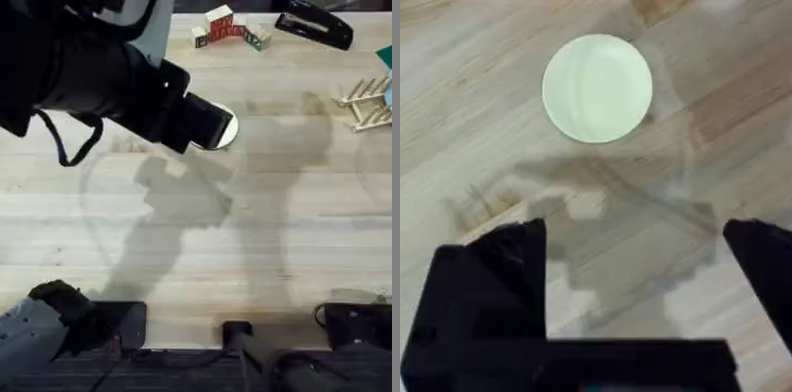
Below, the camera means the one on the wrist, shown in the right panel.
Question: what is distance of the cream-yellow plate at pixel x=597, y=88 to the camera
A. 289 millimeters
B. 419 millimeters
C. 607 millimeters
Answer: B.

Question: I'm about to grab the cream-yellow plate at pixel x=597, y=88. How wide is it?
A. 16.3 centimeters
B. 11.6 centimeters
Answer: B.

